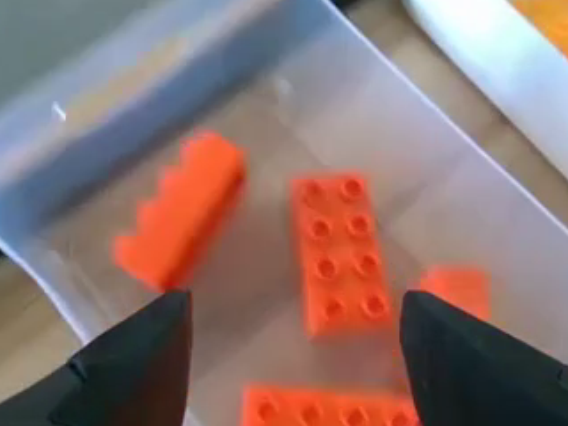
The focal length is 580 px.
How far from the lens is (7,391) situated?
224 millimetres

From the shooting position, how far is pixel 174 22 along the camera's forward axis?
20.1 centimetres

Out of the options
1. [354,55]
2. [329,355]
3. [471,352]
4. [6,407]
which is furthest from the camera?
[354,55]

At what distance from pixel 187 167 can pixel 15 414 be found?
0.17 metres

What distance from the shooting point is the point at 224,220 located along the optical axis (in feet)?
0.82

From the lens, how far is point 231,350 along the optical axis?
234 mm

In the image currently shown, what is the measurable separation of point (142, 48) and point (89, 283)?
102mm

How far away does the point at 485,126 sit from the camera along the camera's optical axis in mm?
277

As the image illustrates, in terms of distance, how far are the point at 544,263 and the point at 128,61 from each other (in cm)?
19.1

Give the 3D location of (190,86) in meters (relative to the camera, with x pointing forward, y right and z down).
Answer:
(0.241, -0.039, -0.053)

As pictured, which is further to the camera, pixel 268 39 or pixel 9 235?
pixel 268 39

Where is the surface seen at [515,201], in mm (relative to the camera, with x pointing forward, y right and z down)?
(263, 103, -5)

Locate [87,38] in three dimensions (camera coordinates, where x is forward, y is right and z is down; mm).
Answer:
(905, -314, -279)

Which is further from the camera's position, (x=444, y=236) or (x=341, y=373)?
(x=444, y=236)

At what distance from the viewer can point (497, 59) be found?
25.9cm

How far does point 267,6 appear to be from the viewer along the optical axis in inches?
8.62

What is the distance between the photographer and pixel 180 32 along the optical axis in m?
0.21

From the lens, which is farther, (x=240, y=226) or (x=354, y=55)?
(x=354, y=55)

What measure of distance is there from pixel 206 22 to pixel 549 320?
0.607ft

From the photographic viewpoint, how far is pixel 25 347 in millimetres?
230

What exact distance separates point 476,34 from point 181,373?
0.738ft

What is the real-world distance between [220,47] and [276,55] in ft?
0.14

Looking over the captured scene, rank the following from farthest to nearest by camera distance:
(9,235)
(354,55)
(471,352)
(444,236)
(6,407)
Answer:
(354,55) → (444,236) → (9,235) → (471,352) → (6,407)
